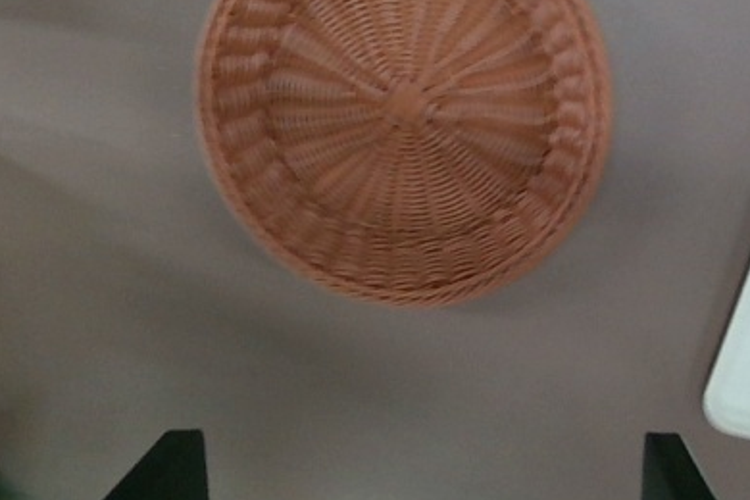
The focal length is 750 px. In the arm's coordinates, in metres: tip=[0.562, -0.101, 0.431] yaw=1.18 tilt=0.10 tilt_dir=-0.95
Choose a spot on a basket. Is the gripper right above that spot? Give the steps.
Basket: pixel (406, 108)
Where the gripper would land: (495, 136)
Error right in the image ≈ -0.067 m
Error up in the image ≈ 0.022 m
Image right, in the arm's axes = (cos(yaw), sin(yaw)) = (cos(1.18), sin(1.18)) = (0.381, 0.925)
Image up, in the arm's axes = (-sin(yaw), cos(yaw)) = (-0.925, 0.381)
Move = error right · image right + error up · image up = -0.067 · (0.381, 0.925) + 0.022 · (-0.925, 0.381) = (-0.046, -0.054) m
Goal = tip + move = (0.562, -0.101) + (-0.046, -0.054) = (0.516, -0.155) m
Distance to move = √((-0.046)² + (-0.054)²) = 0.071 m
Lined up (within 0.02 m)? 0.071 ≥ 0.02, so no
